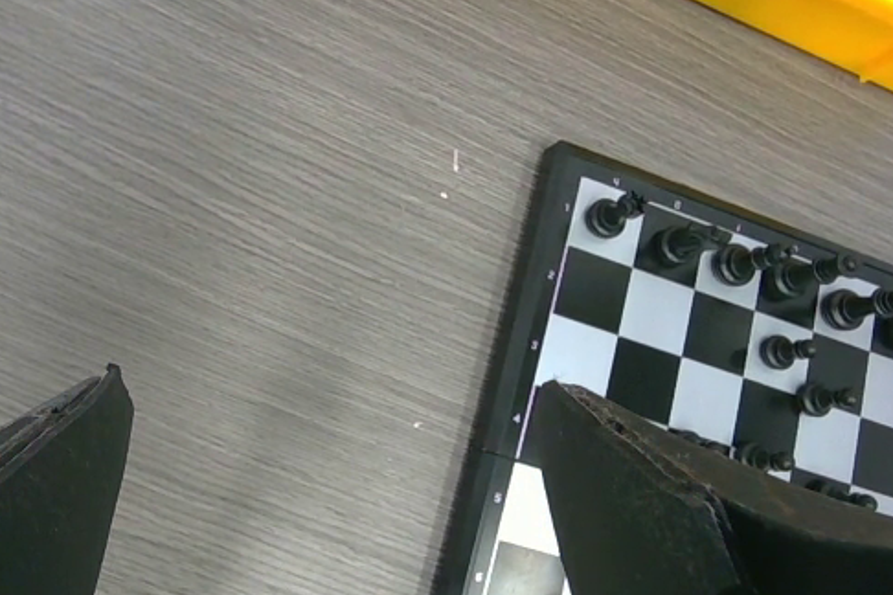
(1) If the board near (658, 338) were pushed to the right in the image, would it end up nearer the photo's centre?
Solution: no
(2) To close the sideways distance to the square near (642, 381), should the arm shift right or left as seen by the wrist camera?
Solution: right
